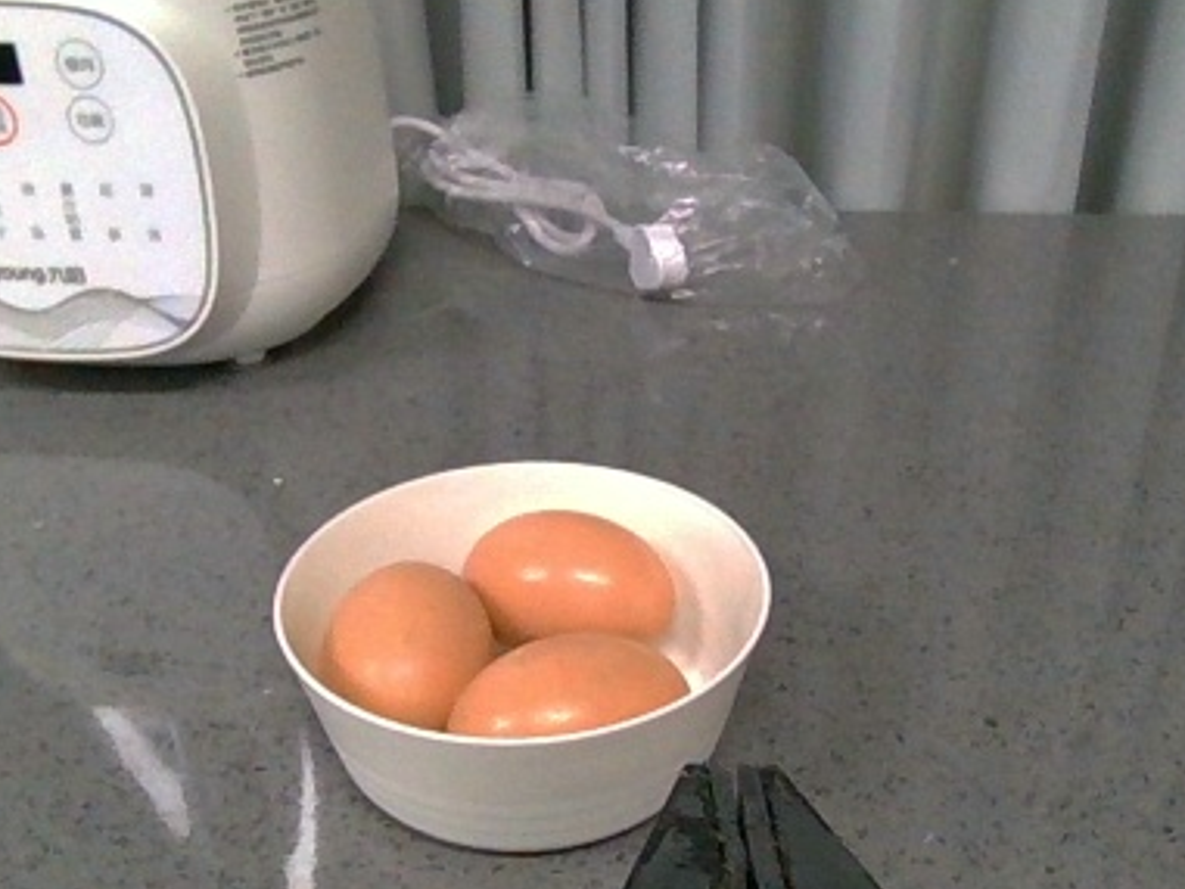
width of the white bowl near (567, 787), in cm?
Best guess: 11.1 centimetres.
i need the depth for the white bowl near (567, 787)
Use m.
0.267 metres.
